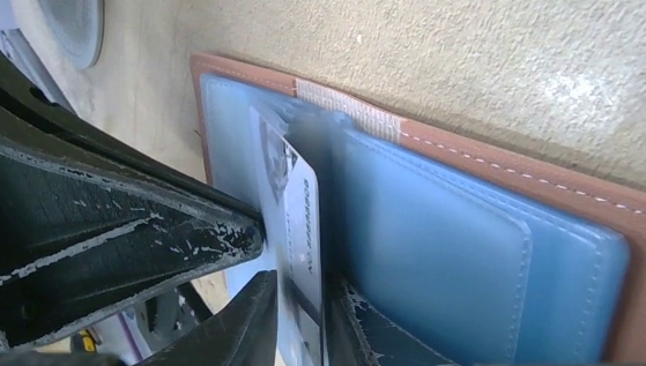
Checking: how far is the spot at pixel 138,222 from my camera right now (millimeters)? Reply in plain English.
The distance from the camera to the spot at pixel 138,222 is 146 millimeters.
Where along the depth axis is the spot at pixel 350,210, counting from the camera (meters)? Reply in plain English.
The spot at pixel 350,210 lies at roughly 0.13 meters from the camera.
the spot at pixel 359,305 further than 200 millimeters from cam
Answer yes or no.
No
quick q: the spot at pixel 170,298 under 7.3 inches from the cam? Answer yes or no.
No
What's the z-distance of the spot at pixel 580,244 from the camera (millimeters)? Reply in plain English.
Measured from the camera, the spot at pixel 580,244 is 80 millimeters away.
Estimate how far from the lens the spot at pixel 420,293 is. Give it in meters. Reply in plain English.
Along the camera's viewing axis, the spot at pixel 420,293 is 0.11 meters out.
